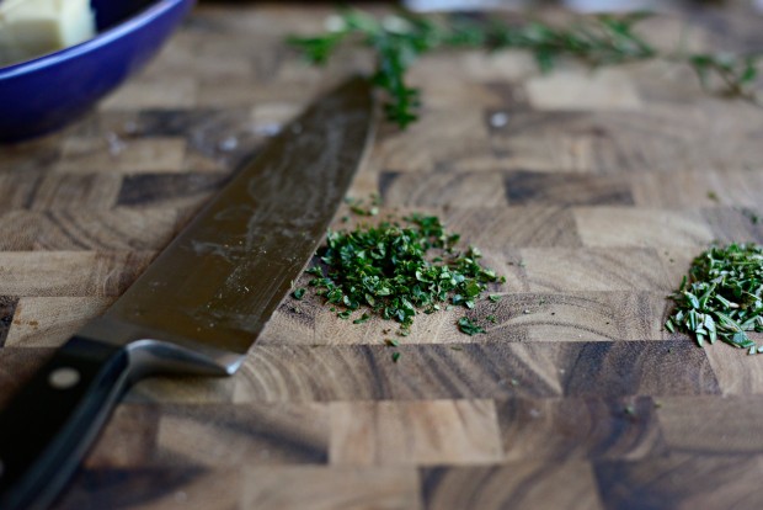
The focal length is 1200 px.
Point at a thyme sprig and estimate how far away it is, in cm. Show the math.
Position in the image: (502, 36)
Endpoints: (288, 40), (761, 58)
Span in the image = sqrt((761 - 288)^2 + (58 - 40)^2) = 473 px
True span: about 22.0 cm
Depth = focal length * true span / span in the image = 1200 * 22.0 / 473 = 55.8 cm
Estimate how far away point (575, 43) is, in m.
0.560
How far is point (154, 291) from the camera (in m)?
0.399
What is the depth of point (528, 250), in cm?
44.0
